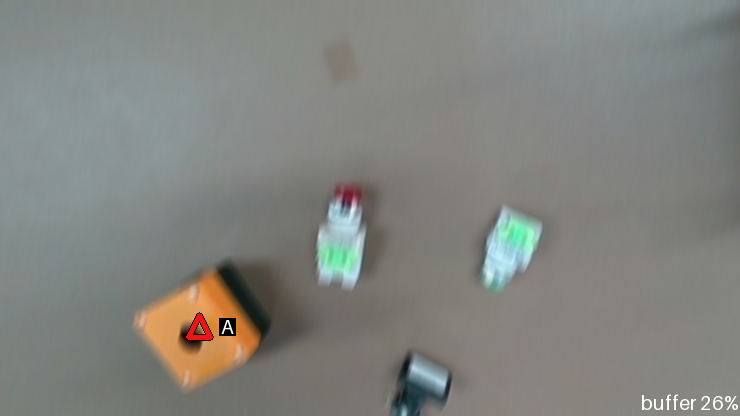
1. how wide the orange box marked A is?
93 mm.
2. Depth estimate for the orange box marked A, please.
467 mm.
